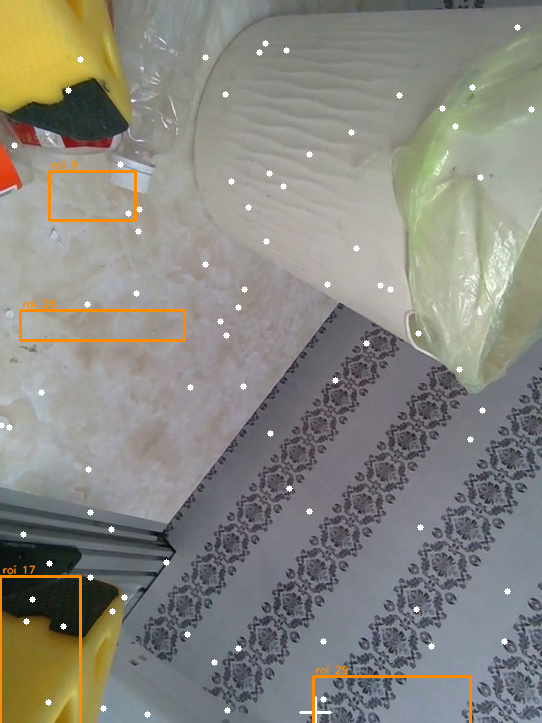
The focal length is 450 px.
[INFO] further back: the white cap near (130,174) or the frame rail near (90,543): The frame rail
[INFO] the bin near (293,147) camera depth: 318 millimeters
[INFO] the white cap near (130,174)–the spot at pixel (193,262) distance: 151 millimeters
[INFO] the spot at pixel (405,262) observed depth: 277 millimeters
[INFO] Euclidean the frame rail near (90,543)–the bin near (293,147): 519 millimeters
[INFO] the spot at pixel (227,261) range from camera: 509 millimeters
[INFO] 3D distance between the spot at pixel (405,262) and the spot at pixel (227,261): 271 millimeters
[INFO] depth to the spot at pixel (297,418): 770 millimeters
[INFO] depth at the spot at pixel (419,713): 542 millimeters
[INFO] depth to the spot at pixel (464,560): 597 millimeters
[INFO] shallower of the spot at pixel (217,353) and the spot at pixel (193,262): The spot at pixel (193,262)
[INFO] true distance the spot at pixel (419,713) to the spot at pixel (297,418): 424 millimeters
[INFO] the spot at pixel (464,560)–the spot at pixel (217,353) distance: 436 millimeters
